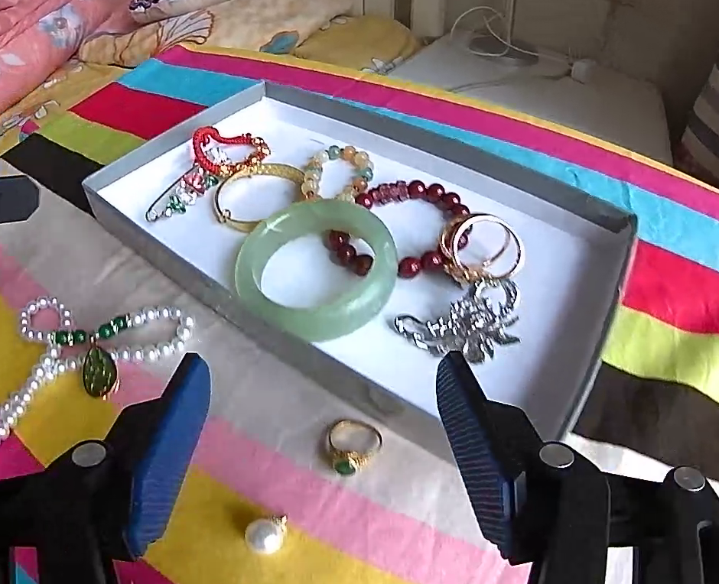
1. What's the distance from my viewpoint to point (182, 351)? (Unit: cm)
21.7 centimetres
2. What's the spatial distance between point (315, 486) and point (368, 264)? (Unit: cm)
11.5 centimetres
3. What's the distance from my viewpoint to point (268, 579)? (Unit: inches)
5.9 inches
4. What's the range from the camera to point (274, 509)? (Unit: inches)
6.7 inches
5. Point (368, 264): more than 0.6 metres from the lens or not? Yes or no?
no
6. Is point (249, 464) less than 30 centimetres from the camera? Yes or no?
yes
